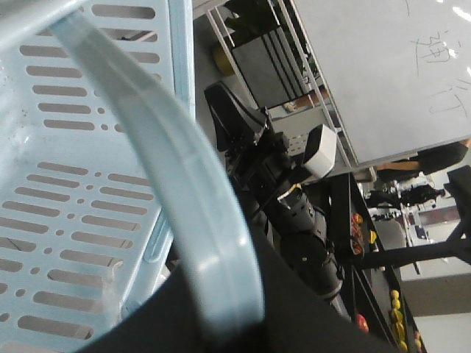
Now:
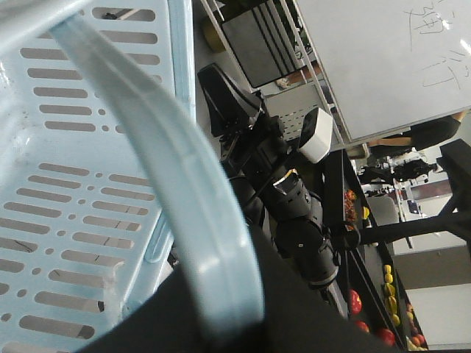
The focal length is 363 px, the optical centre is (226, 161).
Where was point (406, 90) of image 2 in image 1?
[413, 116]
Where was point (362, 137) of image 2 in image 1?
[369, 160]
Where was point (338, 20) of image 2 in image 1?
[345, 48]
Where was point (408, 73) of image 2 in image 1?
[414, 99]
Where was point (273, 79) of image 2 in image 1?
[281, 102]
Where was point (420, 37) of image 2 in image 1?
[426, 65]
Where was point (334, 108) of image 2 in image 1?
[341, 132]
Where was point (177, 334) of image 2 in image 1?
on the gripper
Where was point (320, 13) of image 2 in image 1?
[328, 40]
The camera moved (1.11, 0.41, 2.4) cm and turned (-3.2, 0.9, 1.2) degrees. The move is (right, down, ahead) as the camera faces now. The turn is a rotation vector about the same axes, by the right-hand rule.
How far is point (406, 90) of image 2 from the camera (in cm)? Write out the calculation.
Same point in image 1: (413, 116)
Lens distortion: small
With the camera's turn undone = (413, 116) rotated by (3.2, -0.9, -1.2) degrees = (406, 92)
Parallax in y = 92 - 90 = 2 px, too small to triangulate
Depth by eye ~ 184.4 cm
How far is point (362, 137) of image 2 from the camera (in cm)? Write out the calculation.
Same point in image 1: (369, 160)
Lens distortion: small
With the camera's turn undone = (369, 160) rotated by (3.2, -0.9, -1.2) degrees = (362, 137)
Parallax in x = 362 - 362 = 0 px, too small to triangulate
Depth by eye ~ 205.0 cm
